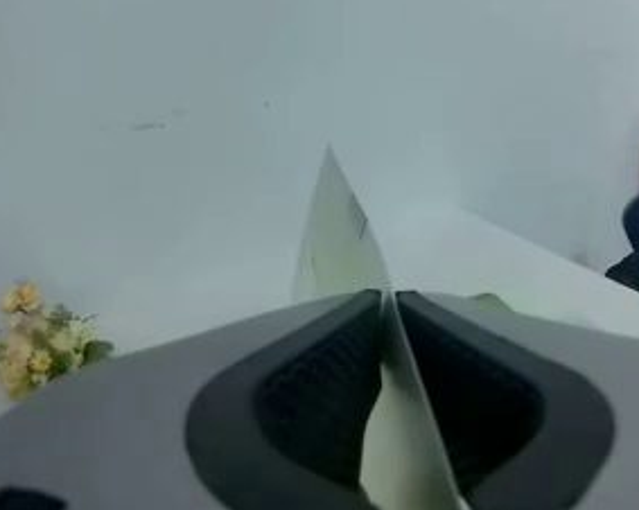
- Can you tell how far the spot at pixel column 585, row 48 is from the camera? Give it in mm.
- Approx. 588 mm.
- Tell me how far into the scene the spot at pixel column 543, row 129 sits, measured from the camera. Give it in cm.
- Approx. 64.8 cm.
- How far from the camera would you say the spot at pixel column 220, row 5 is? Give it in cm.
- Approx. 38.5 cm.
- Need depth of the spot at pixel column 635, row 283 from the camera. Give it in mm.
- Approx. 583 mm.
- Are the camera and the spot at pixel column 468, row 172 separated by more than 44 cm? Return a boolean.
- True
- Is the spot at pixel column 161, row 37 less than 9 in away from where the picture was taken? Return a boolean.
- False
